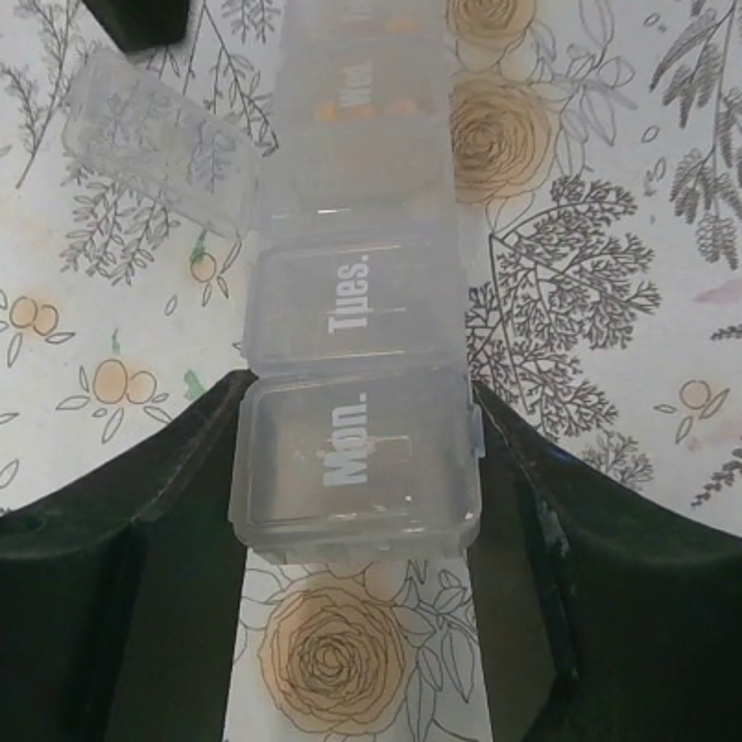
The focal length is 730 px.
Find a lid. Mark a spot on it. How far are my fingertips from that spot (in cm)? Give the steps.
Where the fingertips would meet: at (359, 393), depth: about 14.9 cm
Lid: at (357, 464), depth: about 11.0 cm
Ahead = object depth - fingertip depth = 11.0 - 14.9 = -3.9 cm
Right of the fingertips: about 0.0 cm
Down from the fingertips: about 0.6 cm
Total distance = sqrt(ahead^2 + right^2 + down^2) = sqrt((-3.9)^2 + 0.0^2 + 0.6^2) = 3.9 cm
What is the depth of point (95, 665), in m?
0.062
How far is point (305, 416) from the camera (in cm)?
11.7
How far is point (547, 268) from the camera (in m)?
0.197
